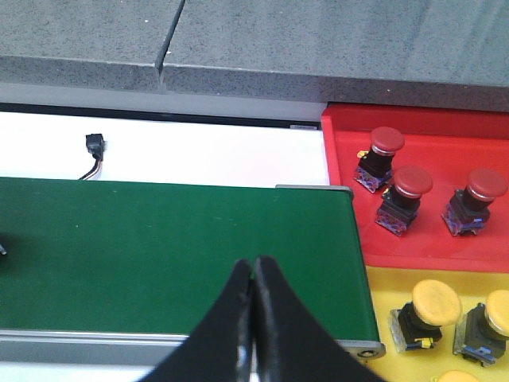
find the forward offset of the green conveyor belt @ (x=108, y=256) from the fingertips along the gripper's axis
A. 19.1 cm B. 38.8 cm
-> A.
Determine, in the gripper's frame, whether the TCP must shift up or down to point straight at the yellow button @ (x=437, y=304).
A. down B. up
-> A.
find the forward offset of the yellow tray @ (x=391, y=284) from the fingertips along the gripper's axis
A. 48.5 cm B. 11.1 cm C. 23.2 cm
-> C.
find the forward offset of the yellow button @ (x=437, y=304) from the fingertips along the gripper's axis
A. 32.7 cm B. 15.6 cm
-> B.
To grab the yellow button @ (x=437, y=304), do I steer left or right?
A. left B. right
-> B.
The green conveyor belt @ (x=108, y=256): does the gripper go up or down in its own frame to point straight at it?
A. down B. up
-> A.
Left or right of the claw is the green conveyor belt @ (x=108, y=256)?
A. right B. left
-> B.
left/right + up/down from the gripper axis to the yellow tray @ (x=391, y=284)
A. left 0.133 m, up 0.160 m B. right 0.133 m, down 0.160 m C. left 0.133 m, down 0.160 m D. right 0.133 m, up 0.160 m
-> B.
